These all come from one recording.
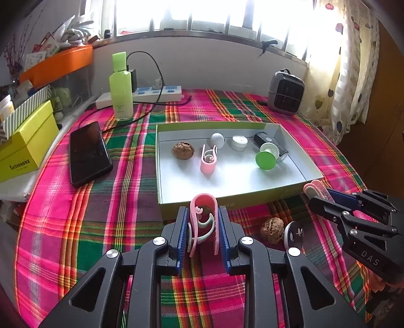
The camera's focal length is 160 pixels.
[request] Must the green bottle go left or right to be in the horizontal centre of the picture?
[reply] Right
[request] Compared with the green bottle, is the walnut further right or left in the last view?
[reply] Right
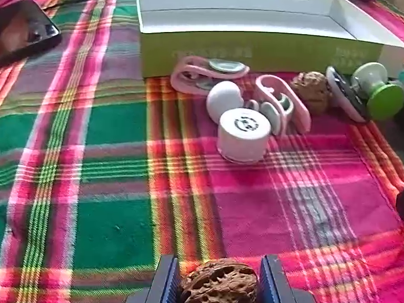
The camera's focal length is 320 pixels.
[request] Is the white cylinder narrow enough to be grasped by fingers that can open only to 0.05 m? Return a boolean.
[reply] True
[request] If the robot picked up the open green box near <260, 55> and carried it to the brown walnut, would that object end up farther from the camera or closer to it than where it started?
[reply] Closer
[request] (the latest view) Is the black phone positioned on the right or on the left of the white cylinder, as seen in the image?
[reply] Left
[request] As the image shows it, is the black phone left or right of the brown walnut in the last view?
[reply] Left
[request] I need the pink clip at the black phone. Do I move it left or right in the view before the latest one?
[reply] Left
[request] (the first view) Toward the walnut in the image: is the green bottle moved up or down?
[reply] Down
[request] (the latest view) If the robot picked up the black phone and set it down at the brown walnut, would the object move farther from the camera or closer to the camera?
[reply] Closer
